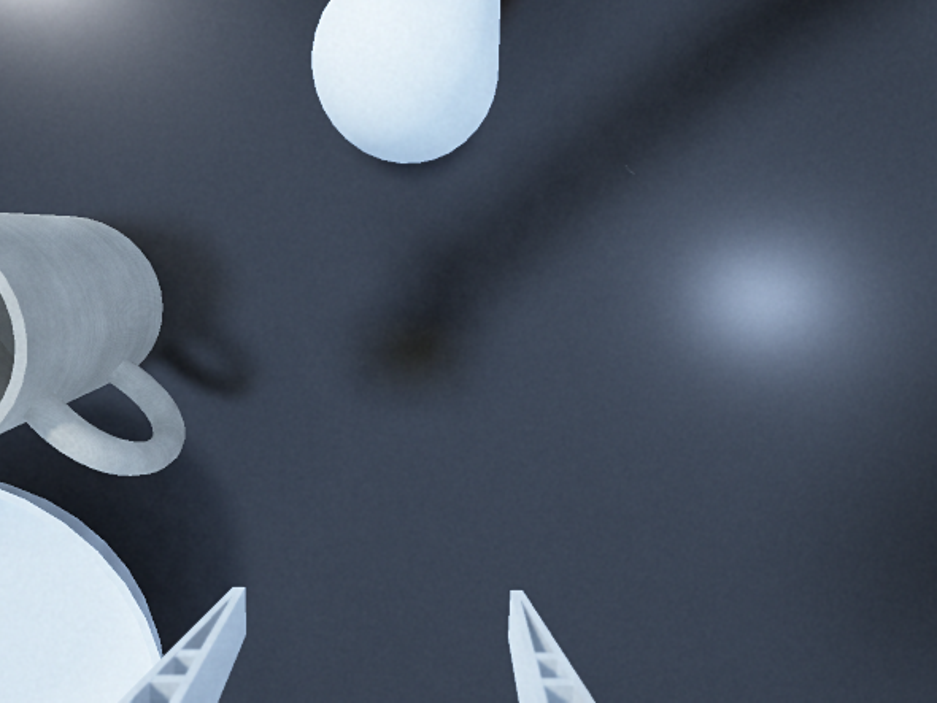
**What is the Euclidean distance from the gripper fingertips to the bulb at pixel (415, 48)?**
roughly 14.5 cm

**you need to point at the mug at pixel (62, 335) - up or down in your camera picture?**
up

**Does the mug at pixel (62, 335) lie left or right of the jaws?**
left

**How far ahead along the tool axis is the surface at (329, 249) from the TCP?**
roughly 10.4 cm

**how far to strafe and how far to raise or lower to aim at the surface at (329, 249)**
left: 2.6 cm, then up: 8.0 cm

